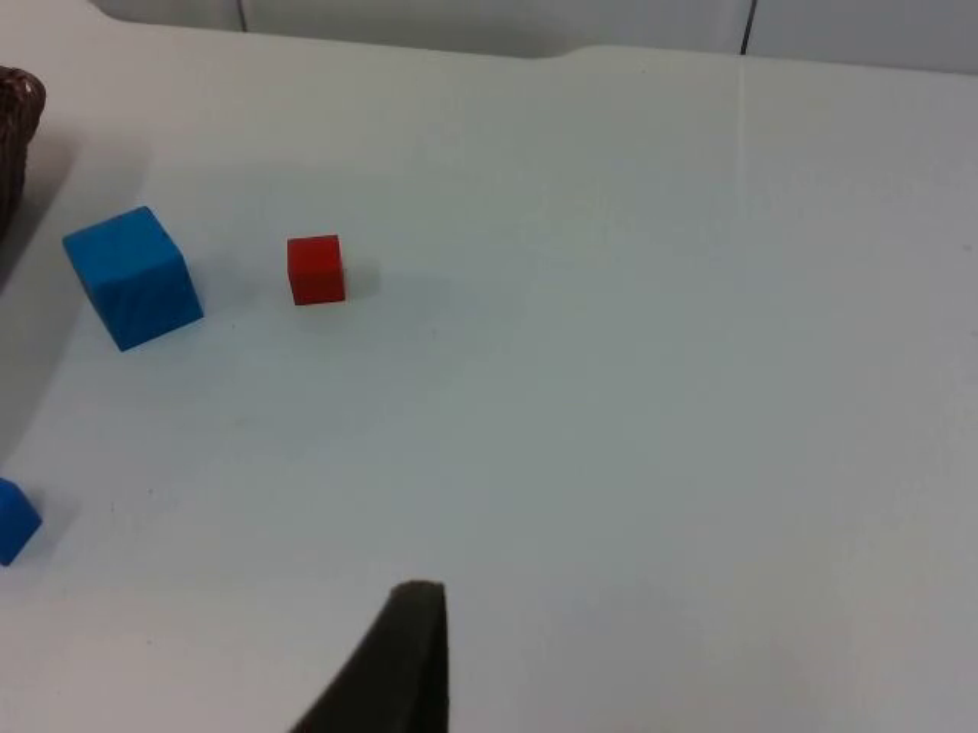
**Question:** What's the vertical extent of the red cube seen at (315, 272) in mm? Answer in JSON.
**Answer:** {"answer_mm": 29}

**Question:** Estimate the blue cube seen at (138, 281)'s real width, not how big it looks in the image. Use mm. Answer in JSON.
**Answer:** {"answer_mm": 51}

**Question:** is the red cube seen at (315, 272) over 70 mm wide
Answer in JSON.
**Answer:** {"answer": false}

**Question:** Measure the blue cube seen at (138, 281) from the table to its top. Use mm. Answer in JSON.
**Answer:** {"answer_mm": 52}

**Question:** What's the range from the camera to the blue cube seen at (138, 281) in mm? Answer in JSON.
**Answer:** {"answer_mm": 499}

